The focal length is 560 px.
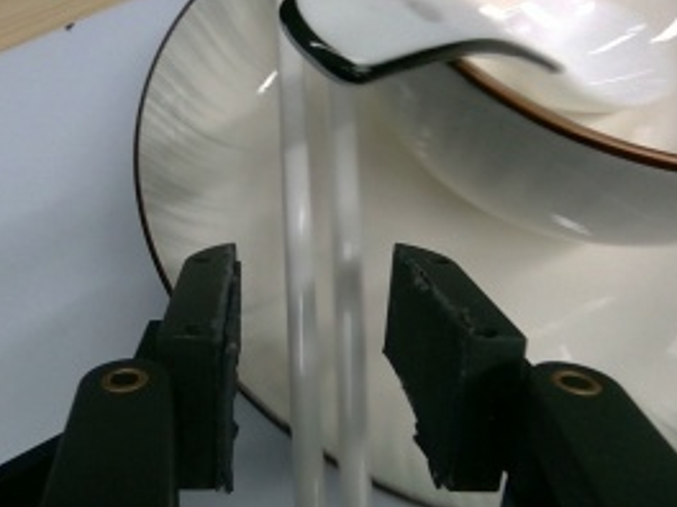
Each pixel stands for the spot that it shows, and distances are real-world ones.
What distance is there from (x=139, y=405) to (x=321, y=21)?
0.053m

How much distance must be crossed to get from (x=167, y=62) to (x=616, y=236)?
0.112 metres

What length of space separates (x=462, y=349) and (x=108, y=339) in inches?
4.11

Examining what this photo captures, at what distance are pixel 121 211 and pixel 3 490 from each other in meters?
0.109

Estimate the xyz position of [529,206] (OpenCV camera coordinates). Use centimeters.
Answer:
(3.5, -0.9, 11.0)

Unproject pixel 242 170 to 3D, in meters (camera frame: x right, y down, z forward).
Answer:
(-0.027, -0.023, 0.153)

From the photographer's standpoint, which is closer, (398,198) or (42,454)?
(42,454)

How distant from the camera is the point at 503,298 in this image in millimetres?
149

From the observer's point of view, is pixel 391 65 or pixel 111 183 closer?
pixel 391 65

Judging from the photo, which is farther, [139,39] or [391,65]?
[139,39]

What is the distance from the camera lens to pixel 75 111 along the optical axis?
168 millimetres

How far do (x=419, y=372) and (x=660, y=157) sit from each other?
0.154 feet

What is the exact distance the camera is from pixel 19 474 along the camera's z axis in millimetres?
59

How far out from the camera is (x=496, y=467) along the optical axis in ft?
0.243

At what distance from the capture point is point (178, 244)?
5.08 inches

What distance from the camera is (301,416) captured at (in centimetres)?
11.4

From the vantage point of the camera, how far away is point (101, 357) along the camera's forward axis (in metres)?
0.140

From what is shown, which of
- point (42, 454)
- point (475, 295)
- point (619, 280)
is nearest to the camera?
point (42, 454)

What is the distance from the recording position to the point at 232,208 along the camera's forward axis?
14.8 cm

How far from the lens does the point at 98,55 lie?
17.7 centimetres

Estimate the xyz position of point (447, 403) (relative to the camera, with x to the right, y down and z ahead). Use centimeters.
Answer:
(1.4, 2.0, 7.5)

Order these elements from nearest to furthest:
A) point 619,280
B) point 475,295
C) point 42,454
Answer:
point 42,454, point 475,295, point 619,280

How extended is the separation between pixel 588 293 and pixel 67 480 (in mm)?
136
